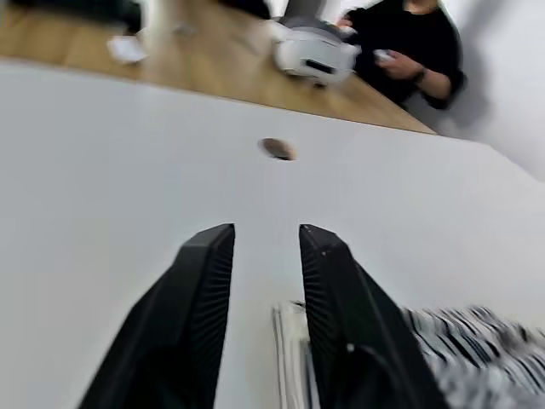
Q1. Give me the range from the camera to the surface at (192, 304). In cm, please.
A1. The surface at (192, 304) sits about 5.8 cm away.

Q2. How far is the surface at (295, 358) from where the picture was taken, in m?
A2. About 0.156 m from the camera.

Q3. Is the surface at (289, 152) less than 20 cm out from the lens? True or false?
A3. false

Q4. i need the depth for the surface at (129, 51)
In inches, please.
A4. Depth: 15.8 in.

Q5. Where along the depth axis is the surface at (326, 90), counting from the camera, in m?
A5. The depth is 0.624 m.

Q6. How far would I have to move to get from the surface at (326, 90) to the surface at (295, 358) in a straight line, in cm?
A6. 62.6 cm or so.

